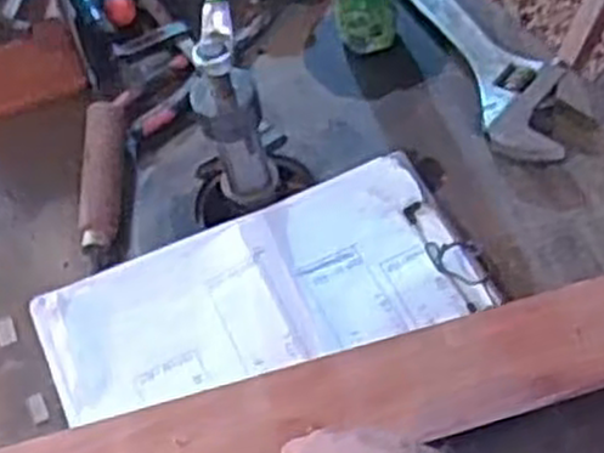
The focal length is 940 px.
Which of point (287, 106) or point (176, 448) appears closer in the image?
point (176, 448)

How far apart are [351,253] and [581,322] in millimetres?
184

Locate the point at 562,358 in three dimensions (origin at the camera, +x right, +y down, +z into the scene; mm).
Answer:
(180, 92, 637)

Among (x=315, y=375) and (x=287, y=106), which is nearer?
(x=315, y=375)

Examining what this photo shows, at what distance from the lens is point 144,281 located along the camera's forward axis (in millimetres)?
730

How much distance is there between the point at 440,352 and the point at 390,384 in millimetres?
44

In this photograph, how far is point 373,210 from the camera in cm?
74.8

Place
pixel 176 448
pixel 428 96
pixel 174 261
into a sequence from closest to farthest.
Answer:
pixel 176 448
pixel 174 261
pixel 428 96

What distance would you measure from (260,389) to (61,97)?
13.83 inches

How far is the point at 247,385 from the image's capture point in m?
0.660

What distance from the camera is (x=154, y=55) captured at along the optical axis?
876mm

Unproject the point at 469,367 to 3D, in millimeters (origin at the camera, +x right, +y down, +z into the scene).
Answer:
(116, 97, 639)

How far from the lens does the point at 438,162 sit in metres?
0.785

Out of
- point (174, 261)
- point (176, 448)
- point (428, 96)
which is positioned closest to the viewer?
point (176, 448)

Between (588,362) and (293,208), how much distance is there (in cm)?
25.9

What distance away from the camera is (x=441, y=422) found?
0.624m

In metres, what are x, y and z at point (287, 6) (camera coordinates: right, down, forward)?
(-0.012, -0.203, 0.890)

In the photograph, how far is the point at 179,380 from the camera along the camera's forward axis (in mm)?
696

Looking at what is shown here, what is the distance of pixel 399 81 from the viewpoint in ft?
2.715

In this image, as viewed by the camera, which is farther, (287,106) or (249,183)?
(287,106)

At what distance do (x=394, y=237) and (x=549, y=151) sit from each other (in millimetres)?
148

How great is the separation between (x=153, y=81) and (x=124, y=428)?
339mm

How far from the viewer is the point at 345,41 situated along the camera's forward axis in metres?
0.857
